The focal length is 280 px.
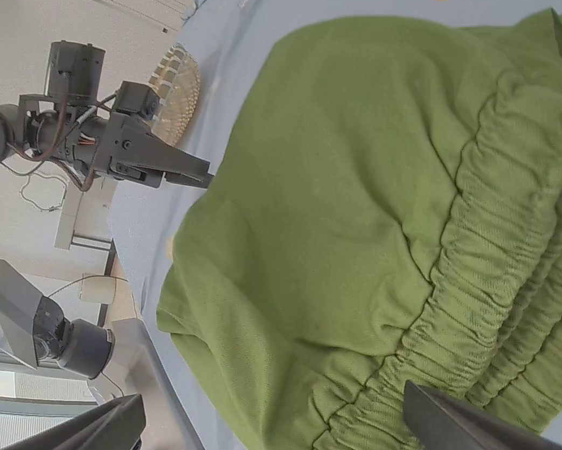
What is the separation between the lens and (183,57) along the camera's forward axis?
40.9 centimetres

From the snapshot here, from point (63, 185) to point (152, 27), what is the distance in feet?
6.235

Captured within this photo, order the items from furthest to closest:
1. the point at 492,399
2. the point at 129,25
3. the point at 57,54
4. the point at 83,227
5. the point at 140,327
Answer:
the point at 83,227, the point at 129,25, the point at 140,327, the point at 57,54, the point at 492,399

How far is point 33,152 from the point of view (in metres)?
0.225

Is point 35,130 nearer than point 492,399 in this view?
No

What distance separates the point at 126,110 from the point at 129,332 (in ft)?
1.100

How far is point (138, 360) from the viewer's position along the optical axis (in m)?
0.344

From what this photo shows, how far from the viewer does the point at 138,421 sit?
2.73 inches

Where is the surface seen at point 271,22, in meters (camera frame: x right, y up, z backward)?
(-0.009, 0.276, -0.340)

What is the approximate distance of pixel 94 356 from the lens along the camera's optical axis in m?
0.335

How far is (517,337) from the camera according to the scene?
80mm

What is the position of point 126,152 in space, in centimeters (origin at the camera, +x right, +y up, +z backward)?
(-12.3, 6.1, -20.5)

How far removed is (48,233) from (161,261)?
3251 mm

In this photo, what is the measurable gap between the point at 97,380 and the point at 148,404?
133 millimetres

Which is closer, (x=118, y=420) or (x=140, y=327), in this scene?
(x=118, y=420)

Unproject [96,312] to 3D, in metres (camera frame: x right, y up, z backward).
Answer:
(-2.313, -1.050, -2.950)

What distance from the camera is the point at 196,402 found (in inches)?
9.15

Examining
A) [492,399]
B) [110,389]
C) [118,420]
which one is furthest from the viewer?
[110,389]

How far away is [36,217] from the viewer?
242.6cm

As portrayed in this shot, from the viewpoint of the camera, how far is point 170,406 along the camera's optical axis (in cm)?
26.3

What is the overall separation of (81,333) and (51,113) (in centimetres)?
30.7

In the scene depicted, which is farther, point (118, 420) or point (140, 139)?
point (140, 139)

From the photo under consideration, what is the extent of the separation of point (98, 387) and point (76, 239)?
327.7 centimetres
